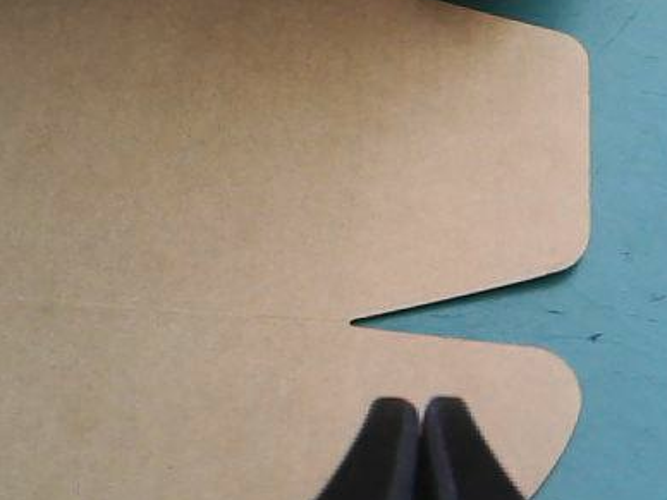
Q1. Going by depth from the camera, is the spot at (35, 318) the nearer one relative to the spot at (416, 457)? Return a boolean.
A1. false

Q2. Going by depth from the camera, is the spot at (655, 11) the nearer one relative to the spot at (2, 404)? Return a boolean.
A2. false

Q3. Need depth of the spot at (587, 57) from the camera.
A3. The depth is 40.2 cm.

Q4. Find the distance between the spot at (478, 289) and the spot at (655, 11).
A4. roughly 17.8 cm

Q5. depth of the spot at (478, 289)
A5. Depth: 35.4 cm.

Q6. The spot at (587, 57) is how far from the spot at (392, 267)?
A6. Estimated: 14.6 cm.

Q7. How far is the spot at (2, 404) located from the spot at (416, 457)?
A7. Just about 28.1 cm.

